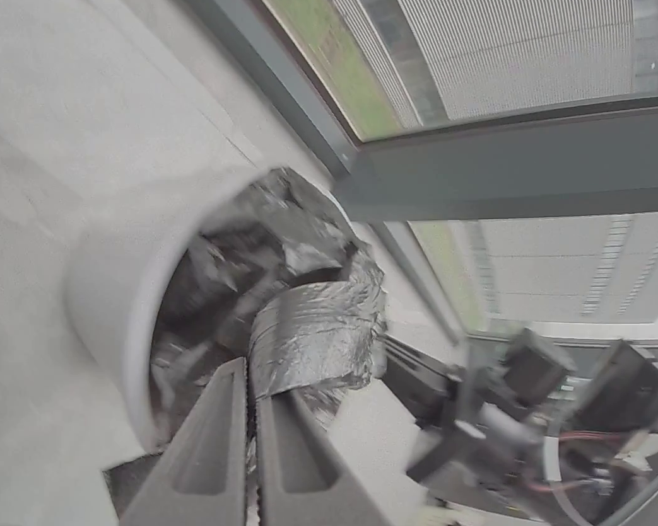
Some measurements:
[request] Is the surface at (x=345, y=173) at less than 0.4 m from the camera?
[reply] no
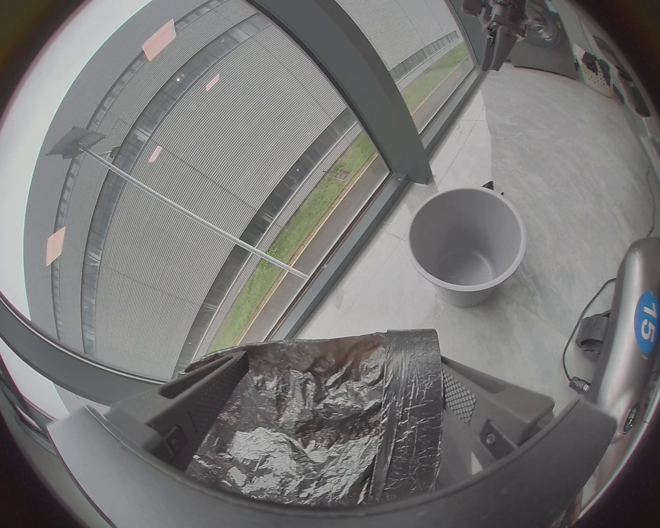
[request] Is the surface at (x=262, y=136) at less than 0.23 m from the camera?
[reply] no
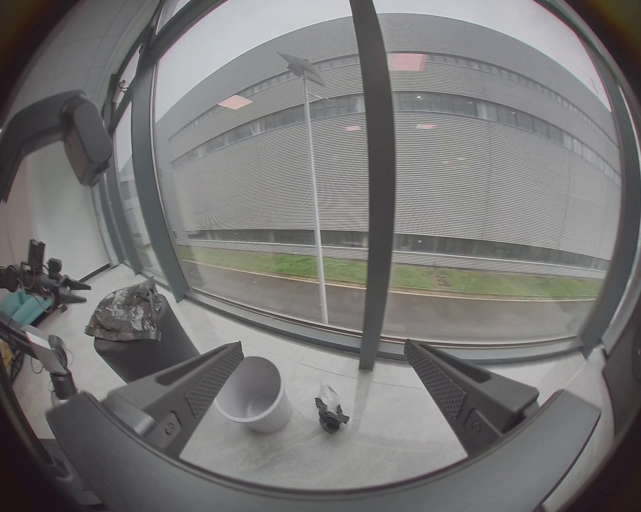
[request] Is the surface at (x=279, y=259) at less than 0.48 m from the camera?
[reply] no
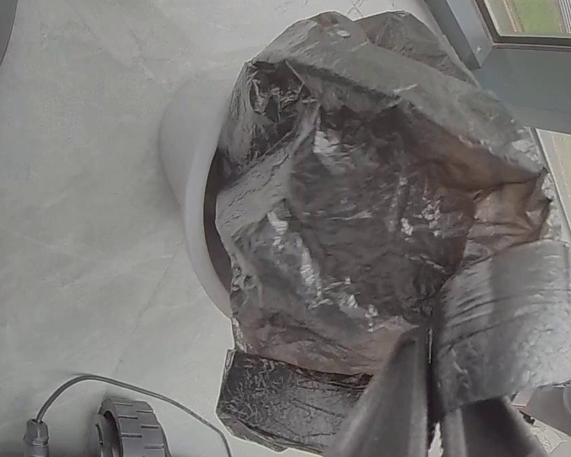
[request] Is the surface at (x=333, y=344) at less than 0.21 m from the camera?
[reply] yes
